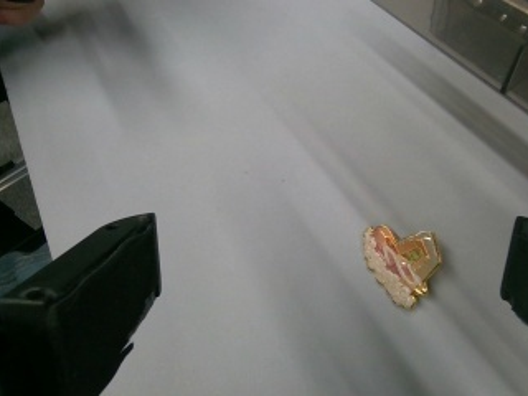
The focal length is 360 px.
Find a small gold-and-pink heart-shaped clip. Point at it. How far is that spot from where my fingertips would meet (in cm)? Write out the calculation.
Where the fingertips would meet: pixel (321, 225), depth ≈ 11.2 cm
Small gold-and-pink heart-shaped clip: pixel (403, 259), depth ≈ 15.2 cm
Ahead = object depth − fingertip depth = 15.2 − 11.2 = 4.0 cm
Right of the fingertips ≈ 3.8 cm
Down from the fingertips ≈ 1.8 cm
Straight-line distance = √(ahead² + right² + down²) = √(4.0² + 3.8² + 1.8²) = 5.8 cm
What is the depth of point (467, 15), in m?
0.10
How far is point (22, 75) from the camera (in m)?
0.28
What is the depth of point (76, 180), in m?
0.22
